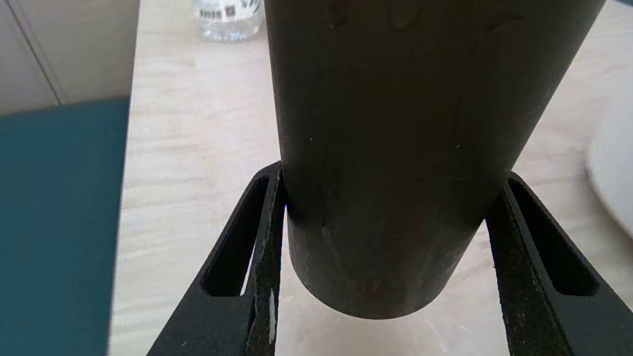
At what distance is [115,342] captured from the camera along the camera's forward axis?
182 millimetres

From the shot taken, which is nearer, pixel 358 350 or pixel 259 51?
pixel 358 350

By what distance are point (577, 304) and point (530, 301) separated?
0.037 feet

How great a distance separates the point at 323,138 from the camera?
88mm

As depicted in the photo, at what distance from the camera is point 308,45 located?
7.5 centimetres

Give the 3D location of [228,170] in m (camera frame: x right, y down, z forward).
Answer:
(-0.059, -0.005, 0.276)

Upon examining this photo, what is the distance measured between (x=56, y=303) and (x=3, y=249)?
6.18 inches

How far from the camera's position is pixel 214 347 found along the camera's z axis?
7.5 cm

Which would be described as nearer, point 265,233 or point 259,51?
point 265,233

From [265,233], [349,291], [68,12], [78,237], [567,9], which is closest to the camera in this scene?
[567,9]

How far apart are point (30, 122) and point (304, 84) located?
1029mm

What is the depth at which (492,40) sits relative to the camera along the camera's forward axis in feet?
0.206

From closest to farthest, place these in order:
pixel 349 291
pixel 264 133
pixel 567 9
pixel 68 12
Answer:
pixel 567 9, pixel 349 291, pixel 264 133, pixel 68 12

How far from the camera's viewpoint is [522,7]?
59 mm

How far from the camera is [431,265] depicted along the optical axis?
4.49 inches

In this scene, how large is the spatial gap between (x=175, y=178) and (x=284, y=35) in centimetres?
21.3

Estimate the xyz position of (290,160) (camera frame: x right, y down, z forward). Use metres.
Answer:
(-0.006, -0.004, 0.104)

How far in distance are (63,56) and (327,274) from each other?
101.1 centimetres

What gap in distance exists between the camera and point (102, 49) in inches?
36.77

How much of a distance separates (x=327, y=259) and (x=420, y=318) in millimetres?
90

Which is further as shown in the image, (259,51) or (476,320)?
(259,51)

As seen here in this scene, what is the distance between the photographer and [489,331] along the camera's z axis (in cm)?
17.6

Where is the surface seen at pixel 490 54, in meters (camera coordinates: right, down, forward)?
(0.029, -0.020, 0.065)
